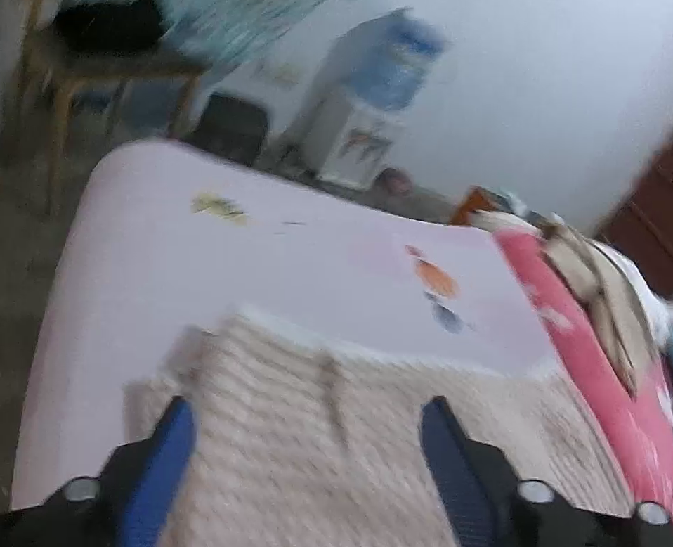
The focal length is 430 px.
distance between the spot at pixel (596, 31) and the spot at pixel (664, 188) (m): 1.27
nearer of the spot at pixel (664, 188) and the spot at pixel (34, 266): spot at pixel (34, 266)
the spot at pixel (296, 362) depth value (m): 0.30
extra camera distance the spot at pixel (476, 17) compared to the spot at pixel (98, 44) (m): 0.76
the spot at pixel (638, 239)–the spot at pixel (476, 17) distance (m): 1.91
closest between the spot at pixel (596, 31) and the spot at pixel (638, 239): spot at pixel (596, 31)
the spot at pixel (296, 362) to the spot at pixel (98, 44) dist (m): 0.93
